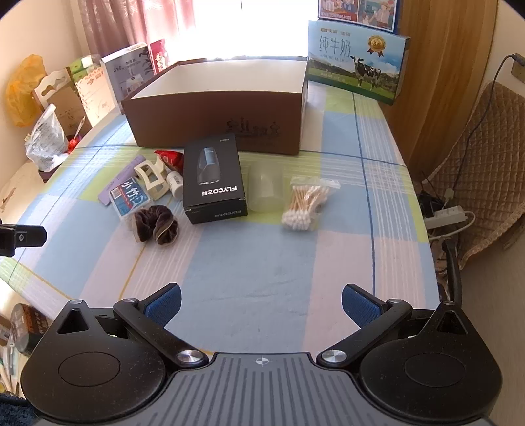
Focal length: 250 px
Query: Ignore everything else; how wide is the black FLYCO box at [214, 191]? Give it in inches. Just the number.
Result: 3.1
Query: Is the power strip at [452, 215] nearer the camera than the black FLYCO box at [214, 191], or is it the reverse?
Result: black FLYCO box
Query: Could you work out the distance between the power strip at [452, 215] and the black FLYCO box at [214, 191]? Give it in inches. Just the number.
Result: 28.0
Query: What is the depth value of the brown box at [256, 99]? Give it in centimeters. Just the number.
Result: 34.1
